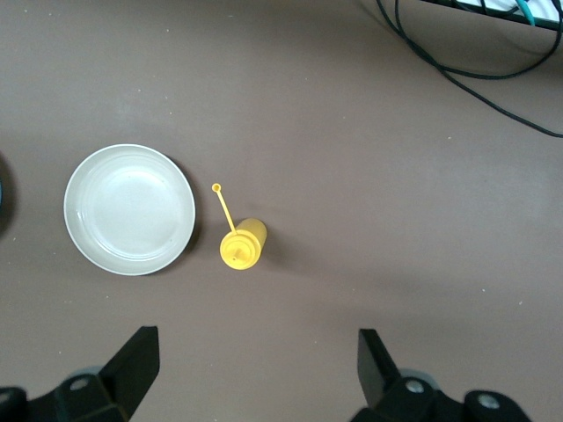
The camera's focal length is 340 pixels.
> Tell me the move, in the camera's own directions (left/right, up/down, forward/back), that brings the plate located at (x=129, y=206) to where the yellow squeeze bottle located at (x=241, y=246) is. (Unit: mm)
190 to the right, 49 down, 132 back
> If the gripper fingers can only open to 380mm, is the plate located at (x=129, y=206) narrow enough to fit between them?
yes
